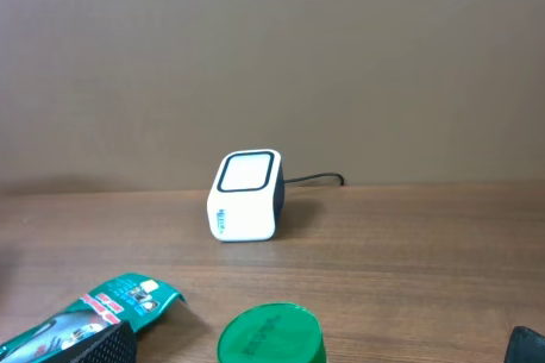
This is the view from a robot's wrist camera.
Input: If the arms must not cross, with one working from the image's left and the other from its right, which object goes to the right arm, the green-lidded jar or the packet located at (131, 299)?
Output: the green-lidded jar
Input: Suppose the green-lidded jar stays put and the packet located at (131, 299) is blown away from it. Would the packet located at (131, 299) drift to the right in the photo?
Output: no
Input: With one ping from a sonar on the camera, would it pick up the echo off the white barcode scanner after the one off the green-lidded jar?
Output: yes
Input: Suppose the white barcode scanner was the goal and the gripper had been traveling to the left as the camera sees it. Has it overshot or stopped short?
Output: stopped short
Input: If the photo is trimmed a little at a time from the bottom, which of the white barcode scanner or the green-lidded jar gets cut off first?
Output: the green-lidded jar
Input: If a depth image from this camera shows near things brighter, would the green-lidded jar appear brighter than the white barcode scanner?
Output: yes
